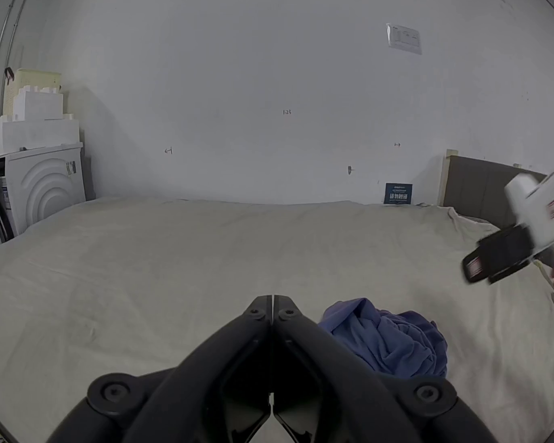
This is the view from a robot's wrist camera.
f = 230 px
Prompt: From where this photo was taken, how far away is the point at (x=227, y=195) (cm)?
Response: 119.6

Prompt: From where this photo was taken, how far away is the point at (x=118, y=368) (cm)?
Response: 24.8

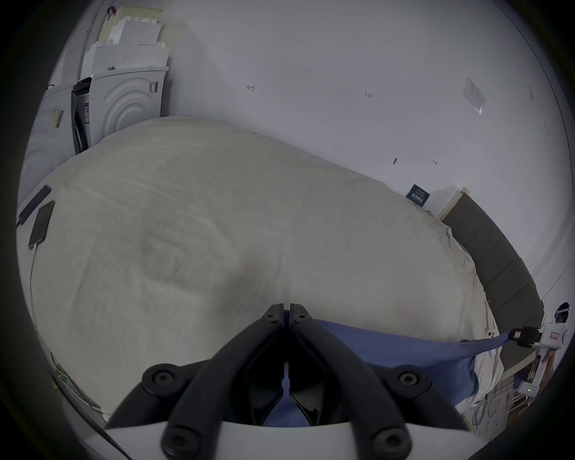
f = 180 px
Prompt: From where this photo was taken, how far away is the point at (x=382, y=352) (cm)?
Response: 15.1

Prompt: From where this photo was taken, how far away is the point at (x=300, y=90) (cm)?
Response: 78.2

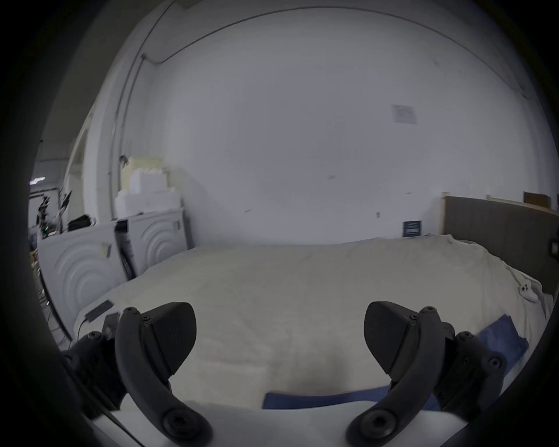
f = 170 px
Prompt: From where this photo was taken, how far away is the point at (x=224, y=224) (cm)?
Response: 134.1

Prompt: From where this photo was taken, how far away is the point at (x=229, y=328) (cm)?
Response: 39.3

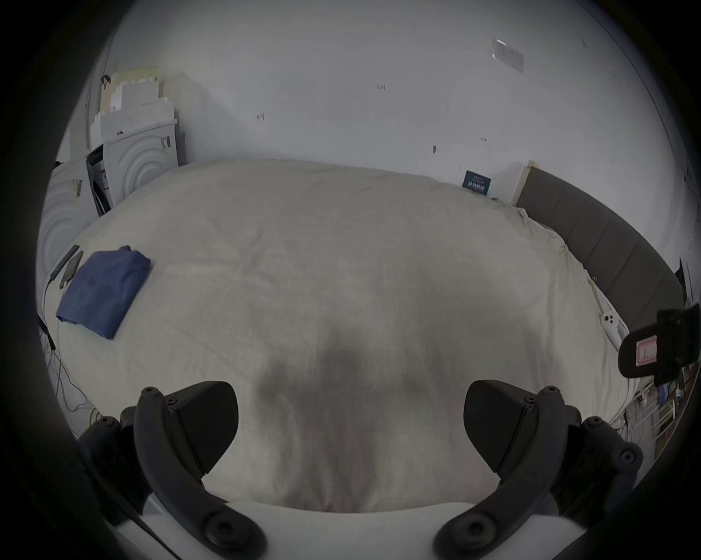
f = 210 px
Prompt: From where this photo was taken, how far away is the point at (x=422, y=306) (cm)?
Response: 27.4

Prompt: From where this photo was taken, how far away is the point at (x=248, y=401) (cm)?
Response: 15.3

